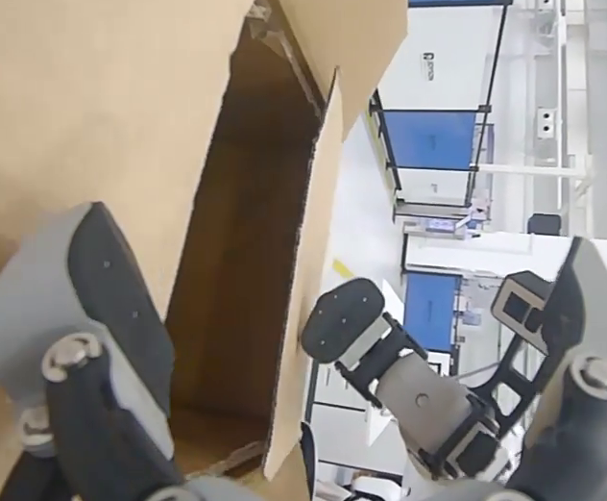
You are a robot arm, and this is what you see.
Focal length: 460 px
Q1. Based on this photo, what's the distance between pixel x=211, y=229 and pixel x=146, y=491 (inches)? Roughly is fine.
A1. approx. 14 inches

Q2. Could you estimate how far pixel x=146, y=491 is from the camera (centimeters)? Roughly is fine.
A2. approx. 7 centimeters

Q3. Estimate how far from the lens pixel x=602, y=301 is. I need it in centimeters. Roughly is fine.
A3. approx. 9 centimeters

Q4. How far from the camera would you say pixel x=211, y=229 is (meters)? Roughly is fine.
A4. approx. 0.41 meters

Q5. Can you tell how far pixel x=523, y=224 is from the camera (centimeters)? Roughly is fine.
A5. approx. 603 centimeters

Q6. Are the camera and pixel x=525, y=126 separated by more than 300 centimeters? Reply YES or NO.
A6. YES

